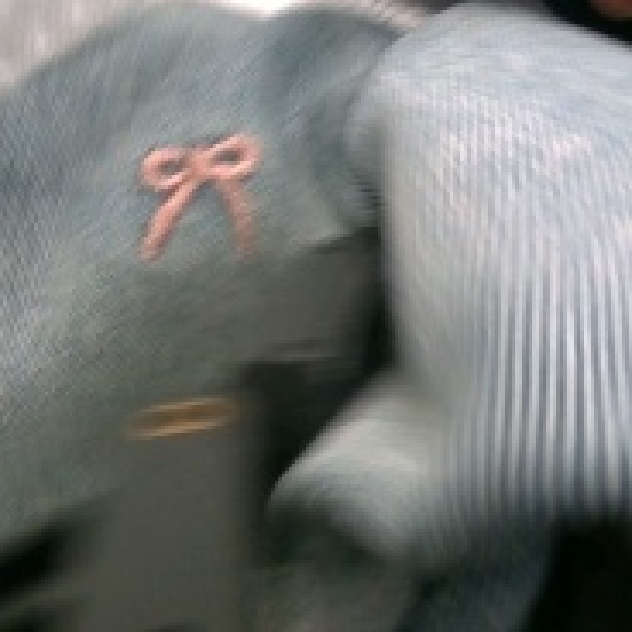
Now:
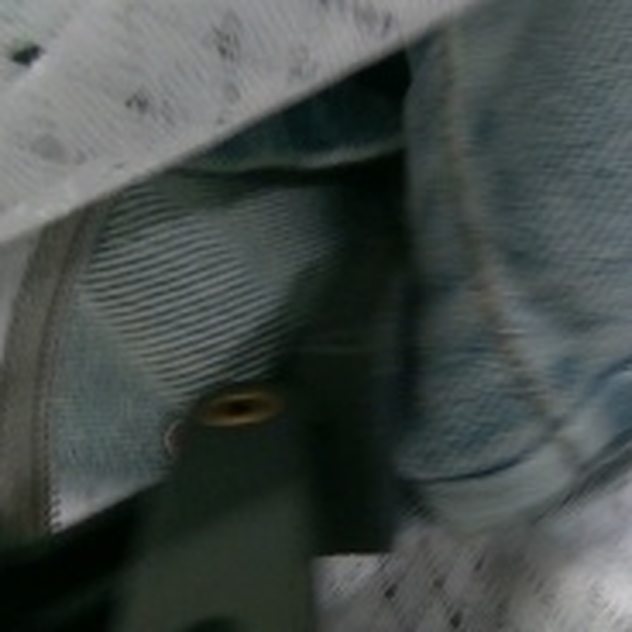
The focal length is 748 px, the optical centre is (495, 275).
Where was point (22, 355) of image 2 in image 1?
out of view
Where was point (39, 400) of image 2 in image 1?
out of view
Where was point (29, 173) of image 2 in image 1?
out of view
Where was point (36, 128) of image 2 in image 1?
out of view
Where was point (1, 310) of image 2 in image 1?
out of view
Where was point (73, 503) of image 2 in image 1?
out of view
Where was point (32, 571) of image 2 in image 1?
on the gripper
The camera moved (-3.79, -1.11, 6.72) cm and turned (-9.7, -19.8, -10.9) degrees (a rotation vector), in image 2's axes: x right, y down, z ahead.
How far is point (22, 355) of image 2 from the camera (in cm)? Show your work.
Same point in image 1: out of view, so can't triangulate
Depth by eye ≈ 8.3 cm
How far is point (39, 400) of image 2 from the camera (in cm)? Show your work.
Same point in image 1: out of view, so can't triangulate
Depth by eye ≈ 8.4 cm
